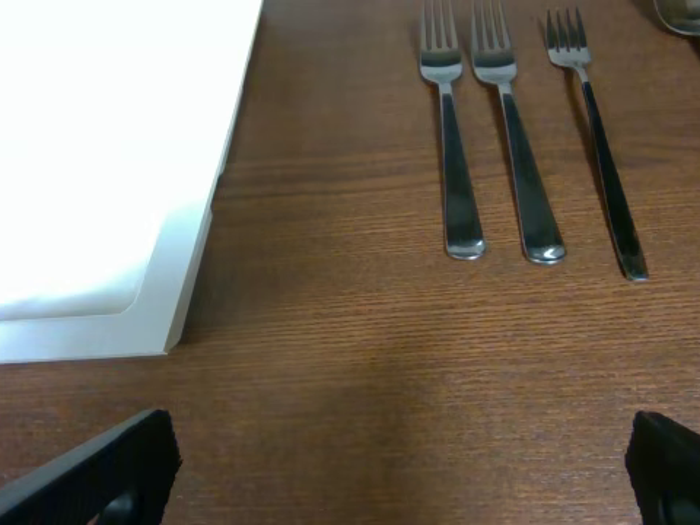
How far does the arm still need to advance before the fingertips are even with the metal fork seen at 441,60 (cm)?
25.2
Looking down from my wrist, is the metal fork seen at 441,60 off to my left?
no
